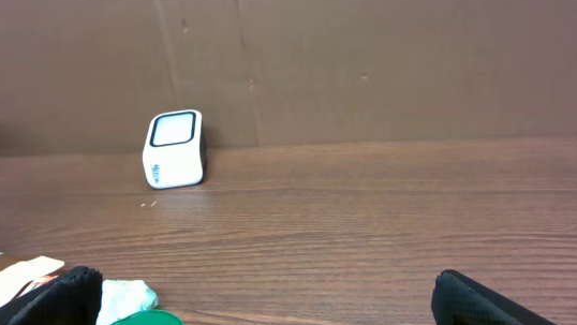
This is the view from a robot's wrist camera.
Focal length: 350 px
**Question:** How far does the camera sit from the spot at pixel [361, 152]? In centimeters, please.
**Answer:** 58.6 centimeters

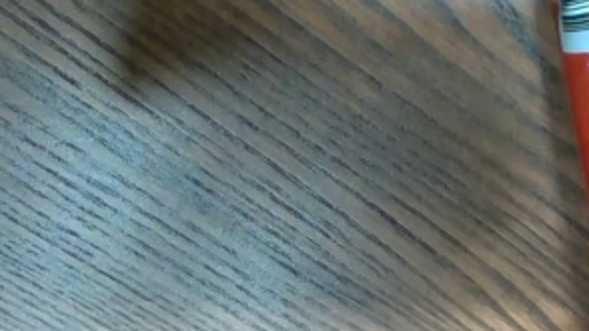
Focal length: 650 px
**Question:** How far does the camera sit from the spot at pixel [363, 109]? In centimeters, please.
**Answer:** 12.5 centimeters

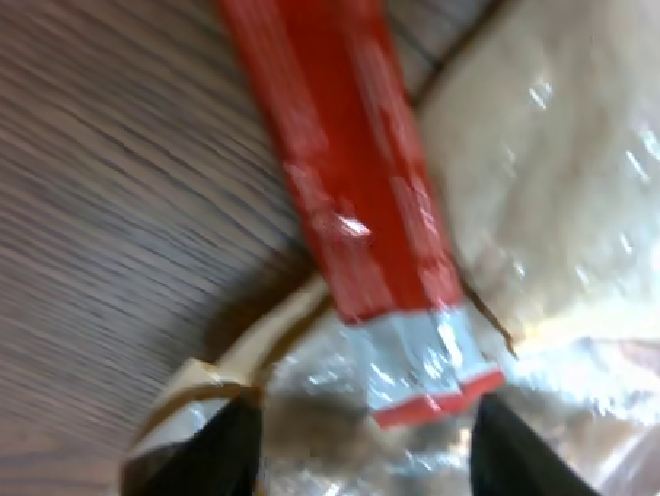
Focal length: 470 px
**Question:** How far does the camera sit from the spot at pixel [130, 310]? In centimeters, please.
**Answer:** 13.4 centimeters

